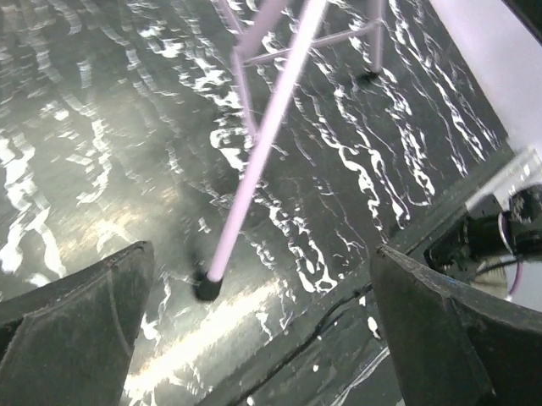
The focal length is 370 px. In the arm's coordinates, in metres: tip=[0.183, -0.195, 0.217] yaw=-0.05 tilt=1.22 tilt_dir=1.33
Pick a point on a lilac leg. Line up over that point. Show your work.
Lilac leg: pixel (256, 164)
Where the gripper would land: (158, 288)
Error right in the picture ≈ 0.045 m
Error up in the picture ≈ 0.085 m
Picture right, in the arm's axes = (cos(yaw), sin(yaw)) = (cos(-0.05), sin(-0.05)) = (0.999, -0.050)
Picture up, in the arm's axes = (-sin(yaw), cos(yaw)) = (0.050, 0.999)
Move = error right × picture right + error up × picture up = 0.045 × (0.999, -0.050) + 0.085 × (0.050, 0.999) = (0.049, 0.083) m
Goal = tip + move = (0.183, -0.195) + (0.049, 0.083) = (0.232, -0.112) m
Distance to move = √(0.049² + 0.083²) = 0.096 m
Already lined up (within 0.02 m)? 0.096 ≥ 0.02, so no
